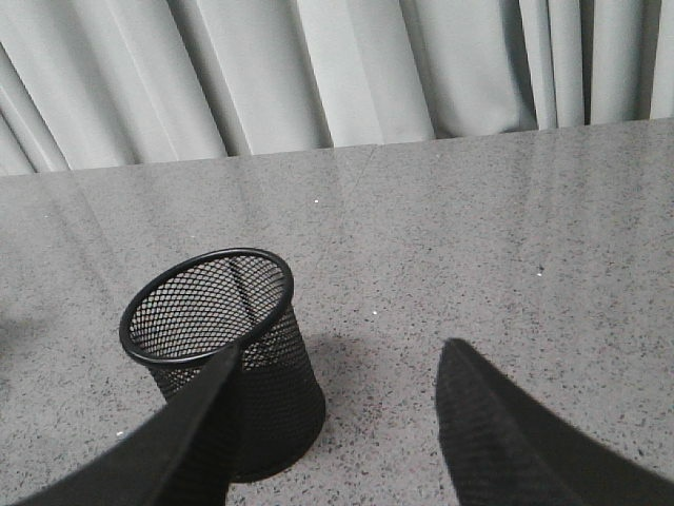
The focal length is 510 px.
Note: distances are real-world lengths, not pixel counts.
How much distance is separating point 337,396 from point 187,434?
0.26m

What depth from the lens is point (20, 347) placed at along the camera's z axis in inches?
17.01

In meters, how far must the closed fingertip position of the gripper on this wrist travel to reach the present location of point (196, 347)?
0.22

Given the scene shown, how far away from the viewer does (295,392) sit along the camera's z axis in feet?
0.92

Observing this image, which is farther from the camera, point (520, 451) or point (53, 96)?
point (53, 96)

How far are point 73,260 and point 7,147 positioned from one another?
392 mm

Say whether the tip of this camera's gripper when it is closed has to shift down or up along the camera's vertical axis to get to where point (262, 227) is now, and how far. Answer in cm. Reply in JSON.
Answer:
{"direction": "up", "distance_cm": 4.7}

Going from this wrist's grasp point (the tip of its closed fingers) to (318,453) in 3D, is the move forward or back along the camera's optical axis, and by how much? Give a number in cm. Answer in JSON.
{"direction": "forward", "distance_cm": 17.4}

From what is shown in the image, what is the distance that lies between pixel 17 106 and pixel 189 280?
0.62 m

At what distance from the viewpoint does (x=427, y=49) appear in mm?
614

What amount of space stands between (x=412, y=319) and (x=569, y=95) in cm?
35.6

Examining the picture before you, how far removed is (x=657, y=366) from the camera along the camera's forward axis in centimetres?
29.5

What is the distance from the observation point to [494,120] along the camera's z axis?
636 millimetres

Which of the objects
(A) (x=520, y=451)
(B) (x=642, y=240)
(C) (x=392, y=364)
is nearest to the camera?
(A) (x=520, y=451)

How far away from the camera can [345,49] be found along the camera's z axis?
594mm

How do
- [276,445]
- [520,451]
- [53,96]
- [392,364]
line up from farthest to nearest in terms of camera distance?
[53,96], [392,364], [276,445], [520,451]

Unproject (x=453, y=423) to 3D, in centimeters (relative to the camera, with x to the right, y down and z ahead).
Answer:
(2.2, 3.6, 10.2)

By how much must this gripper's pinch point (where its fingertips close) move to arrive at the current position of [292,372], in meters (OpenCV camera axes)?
(-0.027, 0.038, 0.158)

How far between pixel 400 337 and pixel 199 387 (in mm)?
274

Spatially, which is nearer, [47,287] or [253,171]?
[47,287]

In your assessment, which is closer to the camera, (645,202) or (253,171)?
(645,202)

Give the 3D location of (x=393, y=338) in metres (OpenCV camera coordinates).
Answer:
(0.036, 0.067, 0.356)

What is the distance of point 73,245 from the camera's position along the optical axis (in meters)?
0.58

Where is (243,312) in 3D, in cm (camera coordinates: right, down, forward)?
(-6.1, 4.5, 32.5)

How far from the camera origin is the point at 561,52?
545mm

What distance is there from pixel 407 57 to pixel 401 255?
0.914ft

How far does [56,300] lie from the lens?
48.4 centimetres
